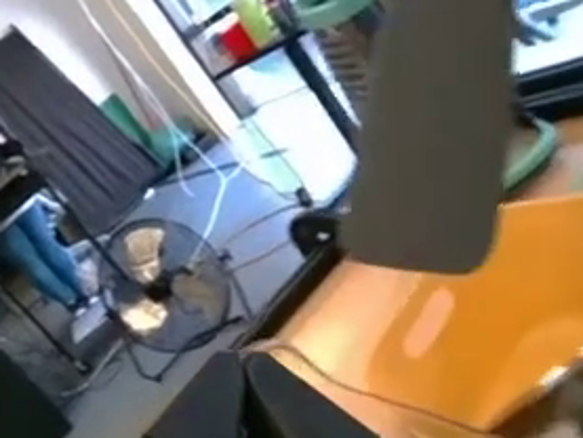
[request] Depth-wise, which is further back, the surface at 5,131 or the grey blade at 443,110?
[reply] surface at 5,131
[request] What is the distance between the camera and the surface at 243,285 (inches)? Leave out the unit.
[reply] 114.4
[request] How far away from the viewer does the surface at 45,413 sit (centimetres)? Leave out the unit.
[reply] 274.3
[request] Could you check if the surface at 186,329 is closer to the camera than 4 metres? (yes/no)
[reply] yes
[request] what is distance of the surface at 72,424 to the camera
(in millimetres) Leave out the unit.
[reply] 2805
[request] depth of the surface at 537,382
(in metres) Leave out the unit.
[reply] 0.384
